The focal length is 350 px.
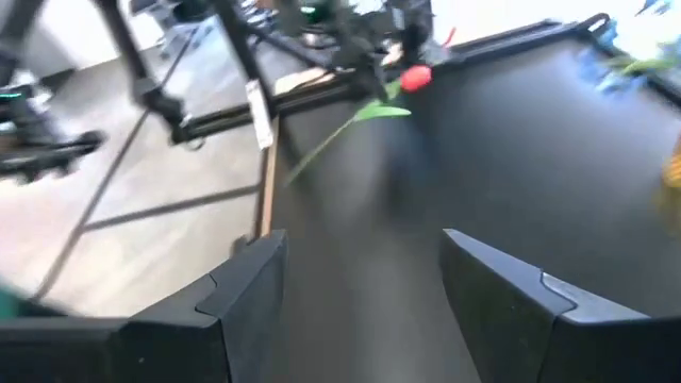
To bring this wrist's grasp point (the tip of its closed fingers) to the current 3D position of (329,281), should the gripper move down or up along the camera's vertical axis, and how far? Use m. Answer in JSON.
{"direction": "down", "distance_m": 0.115}

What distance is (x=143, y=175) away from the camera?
8.197 feet

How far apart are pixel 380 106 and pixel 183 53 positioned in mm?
3925

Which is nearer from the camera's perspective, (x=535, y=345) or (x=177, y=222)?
(x=535, y=345)

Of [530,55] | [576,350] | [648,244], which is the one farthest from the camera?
[530,55]

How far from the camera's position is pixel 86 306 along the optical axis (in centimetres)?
176.0

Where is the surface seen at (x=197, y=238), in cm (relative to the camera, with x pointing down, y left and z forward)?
(25.4, 78.8, 189.0)

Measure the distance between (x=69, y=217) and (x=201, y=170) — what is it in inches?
38.52

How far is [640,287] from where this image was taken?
0.406 meters

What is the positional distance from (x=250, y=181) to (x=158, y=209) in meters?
0.624

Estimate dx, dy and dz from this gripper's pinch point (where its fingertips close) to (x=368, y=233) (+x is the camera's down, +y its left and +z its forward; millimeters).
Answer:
(48, -32, 453)

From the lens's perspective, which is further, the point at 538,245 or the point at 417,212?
the point at 417,212

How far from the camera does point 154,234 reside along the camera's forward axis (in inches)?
78.95

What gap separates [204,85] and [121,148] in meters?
0.897

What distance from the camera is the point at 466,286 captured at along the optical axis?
0.090m

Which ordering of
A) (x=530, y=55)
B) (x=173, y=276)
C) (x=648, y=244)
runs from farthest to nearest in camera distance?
(x=173, y=276)
(x=530, y=55)
(x=648, y=244)

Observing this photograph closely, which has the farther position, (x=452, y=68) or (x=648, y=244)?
(x=452, y=68)

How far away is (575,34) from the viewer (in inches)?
30.80

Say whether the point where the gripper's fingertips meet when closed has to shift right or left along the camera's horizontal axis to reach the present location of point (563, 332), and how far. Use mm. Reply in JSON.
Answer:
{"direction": "right", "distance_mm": 27}

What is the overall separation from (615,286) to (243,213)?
175.1cm

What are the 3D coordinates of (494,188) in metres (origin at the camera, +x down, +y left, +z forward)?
(-0.005, -0.244, 0.555)

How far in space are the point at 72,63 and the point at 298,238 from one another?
16.476 feet

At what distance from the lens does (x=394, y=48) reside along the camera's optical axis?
809mm

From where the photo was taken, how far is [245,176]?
85.33 inches

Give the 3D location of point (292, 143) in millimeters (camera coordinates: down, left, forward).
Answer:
(-111, 113, 787)

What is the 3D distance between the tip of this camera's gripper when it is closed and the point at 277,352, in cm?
42.4

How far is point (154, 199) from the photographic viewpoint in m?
2.252
